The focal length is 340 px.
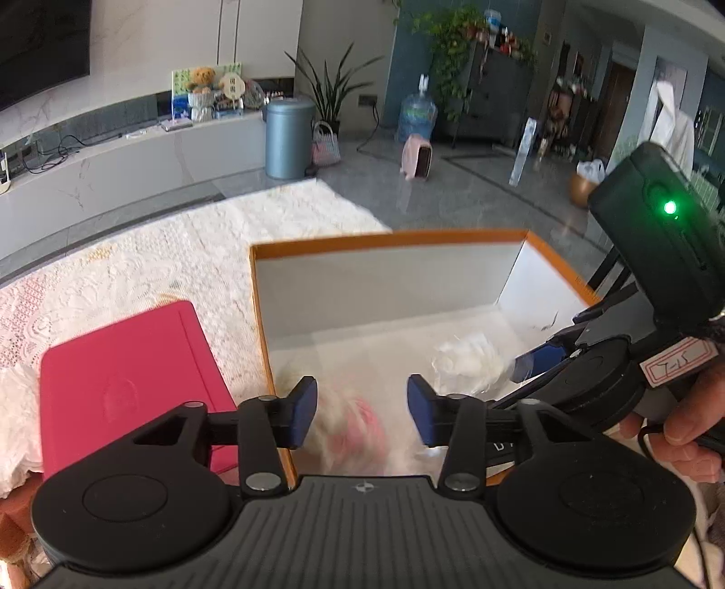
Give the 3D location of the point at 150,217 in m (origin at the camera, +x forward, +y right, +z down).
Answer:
(1.252, -0.946, -0.380)

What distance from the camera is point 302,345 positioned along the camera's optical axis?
0.325 m

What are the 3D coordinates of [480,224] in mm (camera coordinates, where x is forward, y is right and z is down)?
(1506, 554, -370)

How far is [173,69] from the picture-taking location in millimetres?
1195

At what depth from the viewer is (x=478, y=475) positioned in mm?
62

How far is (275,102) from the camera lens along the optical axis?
54.93 inches

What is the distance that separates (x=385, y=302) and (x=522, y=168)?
275.7cm

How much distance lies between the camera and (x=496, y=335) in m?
0.368

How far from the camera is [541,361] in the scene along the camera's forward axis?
0.207m

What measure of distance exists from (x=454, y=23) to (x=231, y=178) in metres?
1.962

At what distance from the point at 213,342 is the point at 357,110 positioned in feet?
7.386

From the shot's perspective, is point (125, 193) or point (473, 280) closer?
point (473, 280)

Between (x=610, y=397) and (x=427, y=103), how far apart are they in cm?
251.5

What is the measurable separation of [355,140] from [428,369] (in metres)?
2.248

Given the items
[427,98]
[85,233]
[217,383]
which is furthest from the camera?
[427,98]

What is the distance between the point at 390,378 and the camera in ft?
1.018

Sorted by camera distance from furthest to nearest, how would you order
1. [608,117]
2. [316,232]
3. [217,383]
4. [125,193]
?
[608,117]
[125,193]
[316,232]
[217,383]

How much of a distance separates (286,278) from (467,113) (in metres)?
2.671

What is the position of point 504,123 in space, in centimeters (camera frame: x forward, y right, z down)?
(269.6, 134.1, -170.8)

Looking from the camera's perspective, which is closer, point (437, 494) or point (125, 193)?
point (437, 494)

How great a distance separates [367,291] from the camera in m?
0.318

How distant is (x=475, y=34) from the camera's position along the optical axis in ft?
6.064

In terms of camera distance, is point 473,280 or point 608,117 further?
point 608,117
